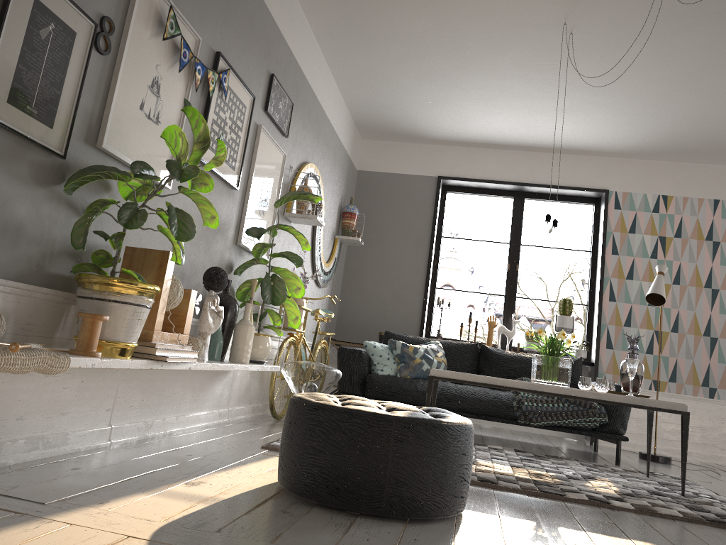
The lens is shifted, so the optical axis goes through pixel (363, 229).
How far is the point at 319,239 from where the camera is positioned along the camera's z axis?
18.9 feet

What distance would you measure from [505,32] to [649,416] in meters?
2.86

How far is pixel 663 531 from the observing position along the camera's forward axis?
2500mm

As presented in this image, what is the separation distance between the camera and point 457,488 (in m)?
2.18

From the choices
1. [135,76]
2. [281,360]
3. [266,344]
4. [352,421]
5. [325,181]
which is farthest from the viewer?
[325,181]

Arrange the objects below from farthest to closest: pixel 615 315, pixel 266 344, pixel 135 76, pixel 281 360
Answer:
pixel 615 315 > pixel 281 360 > pixel 266 344 > pixel 135 76

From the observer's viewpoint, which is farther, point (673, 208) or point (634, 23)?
point (673, 208)

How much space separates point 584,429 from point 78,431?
366cm

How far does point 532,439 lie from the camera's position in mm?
5797

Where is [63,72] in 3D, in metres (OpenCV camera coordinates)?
(-1.04, -0.55, 2.18)

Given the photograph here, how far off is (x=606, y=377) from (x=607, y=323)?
21.0 inches

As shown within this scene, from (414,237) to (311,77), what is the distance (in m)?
2.47

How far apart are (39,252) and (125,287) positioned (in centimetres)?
31

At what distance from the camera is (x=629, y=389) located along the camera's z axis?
404 cm

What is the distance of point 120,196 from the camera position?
2.63 metres

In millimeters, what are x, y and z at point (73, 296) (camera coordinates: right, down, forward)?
(-1082, 252, 2344)

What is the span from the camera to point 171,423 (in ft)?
10.7

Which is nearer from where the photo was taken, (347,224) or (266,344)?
(266,344)

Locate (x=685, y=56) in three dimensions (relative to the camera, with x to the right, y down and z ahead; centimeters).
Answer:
(239, -128, 463)

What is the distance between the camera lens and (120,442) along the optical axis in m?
2.76

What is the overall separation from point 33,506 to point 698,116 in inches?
226

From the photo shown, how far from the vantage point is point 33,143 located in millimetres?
2073

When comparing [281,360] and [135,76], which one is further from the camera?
[281,360]
